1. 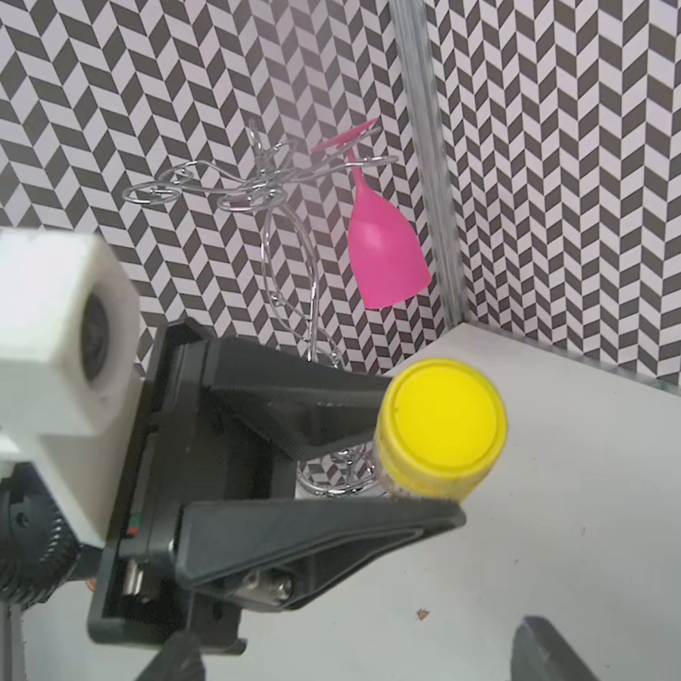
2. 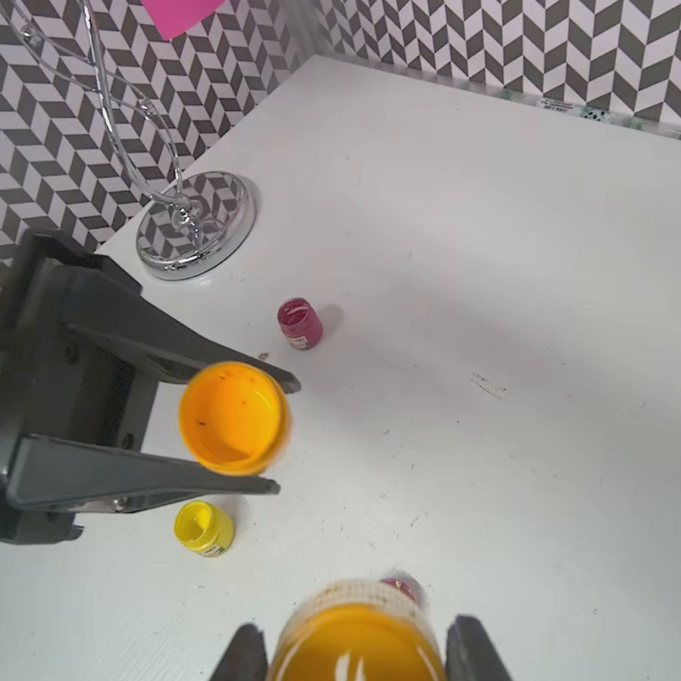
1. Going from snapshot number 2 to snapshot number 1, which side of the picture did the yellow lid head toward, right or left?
Right
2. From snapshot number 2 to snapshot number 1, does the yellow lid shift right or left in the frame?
Right
